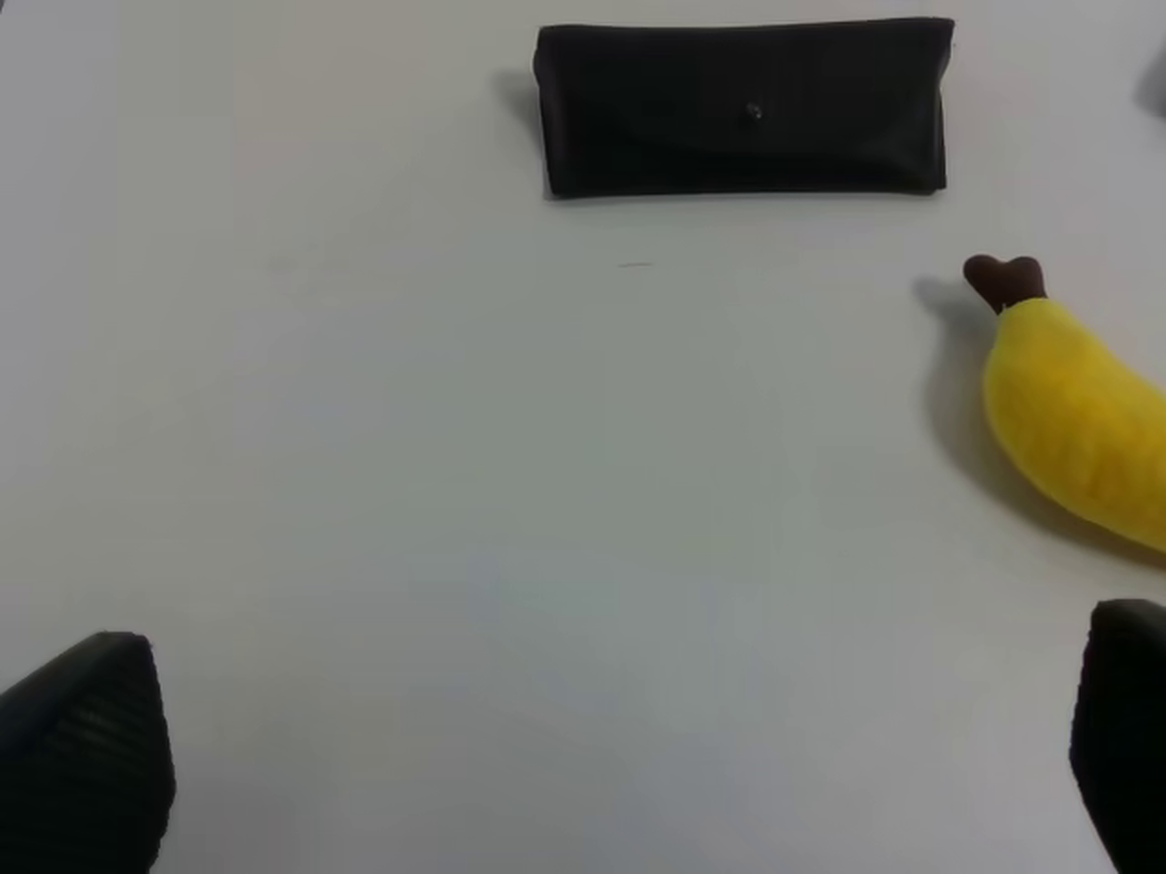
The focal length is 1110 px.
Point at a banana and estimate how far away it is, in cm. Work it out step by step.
Pixel: (1075, 417)
Edge pixels: (1011, 458), (1115, 359)
Span in the image = √((1115 - 1011)² + (458 - 359)²) = 144 px
Physical span ≈ 4.6 cm
Depth = focal length × physical span / span in the image = 1110 × 4.6 / 144 = 35.5 cm
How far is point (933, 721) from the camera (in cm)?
35.7
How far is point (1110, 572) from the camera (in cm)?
38.3
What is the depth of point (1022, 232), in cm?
45.7
